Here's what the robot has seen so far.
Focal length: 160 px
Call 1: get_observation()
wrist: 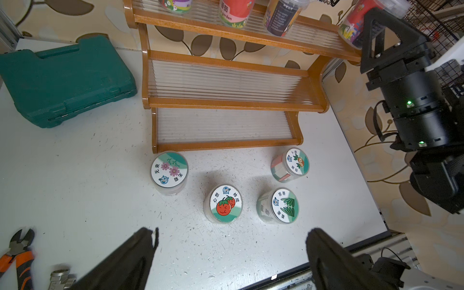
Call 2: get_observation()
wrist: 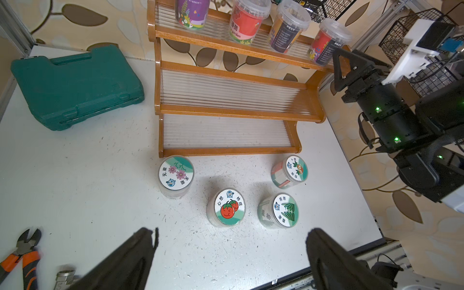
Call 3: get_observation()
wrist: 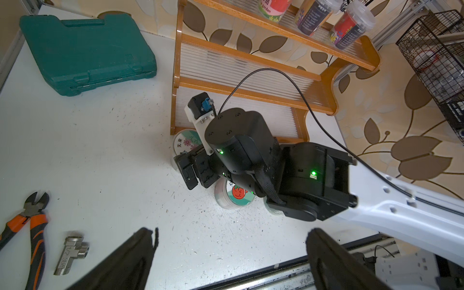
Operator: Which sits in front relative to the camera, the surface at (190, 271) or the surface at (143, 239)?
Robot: surface at (143, 239)
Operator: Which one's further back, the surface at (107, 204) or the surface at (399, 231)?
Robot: surface at (107, 204)
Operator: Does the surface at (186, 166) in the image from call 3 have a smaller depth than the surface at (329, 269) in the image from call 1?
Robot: Nope
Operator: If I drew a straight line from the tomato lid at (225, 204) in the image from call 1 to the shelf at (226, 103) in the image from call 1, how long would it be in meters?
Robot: 0.22
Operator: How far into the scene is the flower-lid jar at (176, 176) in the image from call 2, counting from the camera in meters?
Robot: 0.37
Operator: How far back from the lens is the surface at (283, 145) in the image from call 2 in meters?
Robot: 0.63
